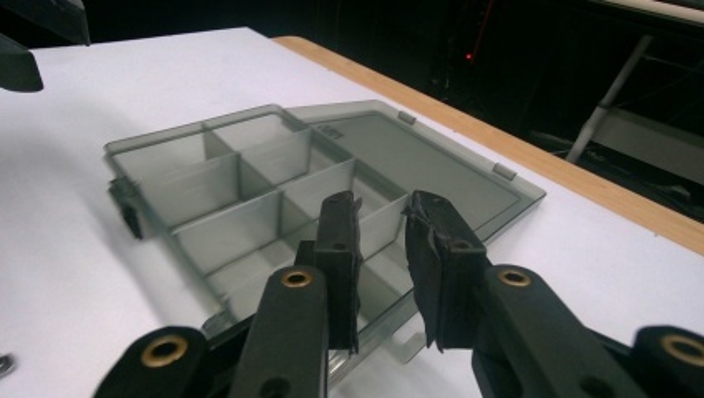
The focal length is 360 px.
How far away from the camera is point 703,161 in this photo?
1269 mm

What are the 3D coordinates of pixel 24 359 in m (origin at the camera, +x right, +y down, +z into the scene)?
(-0.148, 0.073, 0.163)

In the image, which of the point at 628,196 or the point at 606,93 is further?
the point at 606,93

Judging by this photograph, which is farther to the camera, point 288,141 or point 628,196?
point 628,196

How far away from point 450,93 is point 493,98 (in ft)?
0.810

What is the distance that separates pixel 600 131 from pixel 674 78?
278 millimetres

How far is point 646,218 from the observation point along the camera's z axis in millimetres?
352

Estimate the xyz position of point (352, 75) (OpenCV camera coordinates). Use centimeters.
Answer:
(0.2, -18.4, 53.6)

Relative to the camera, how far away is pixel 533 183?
338mm

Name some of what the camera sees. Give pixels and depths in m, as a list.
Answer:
- box (200,178): 0.227 m

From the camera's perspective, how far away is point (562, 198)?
0.325 m

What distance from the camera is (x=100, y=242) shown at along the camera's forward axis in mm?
218

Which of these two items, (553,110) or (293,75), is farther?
(553,110)

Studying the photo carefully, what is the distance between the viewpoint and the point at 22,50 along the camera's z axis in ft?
0.497

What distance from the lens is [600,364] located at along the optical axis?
4.7 centimetres

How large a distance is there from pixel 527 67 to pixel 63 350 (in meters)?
1.731

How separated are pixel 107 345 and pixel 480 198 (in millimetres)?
271

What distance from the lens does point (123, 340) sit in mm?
175
